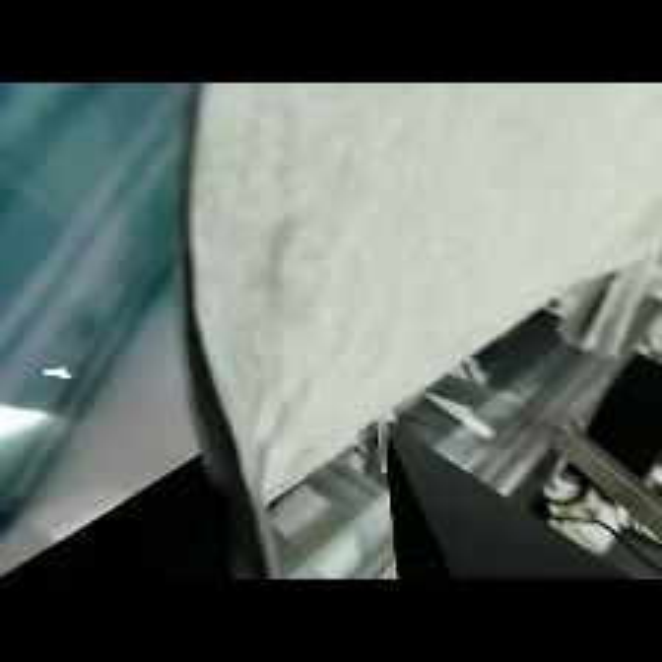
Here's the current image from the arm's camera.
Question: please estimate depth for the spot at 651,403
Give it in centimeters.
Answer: roughly 66.1 cm

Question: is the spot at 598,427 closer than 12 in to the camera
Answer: no

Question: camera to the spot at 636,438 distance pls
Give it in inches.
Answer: roughly 26.1 in

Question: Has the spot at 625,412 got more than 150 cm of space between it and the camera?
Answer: no

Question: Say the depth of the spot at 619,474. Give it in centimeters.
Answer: roughly 53.3 cm

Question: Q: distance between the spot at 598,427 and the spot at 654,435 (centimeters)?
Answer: roughly 4.9 cm

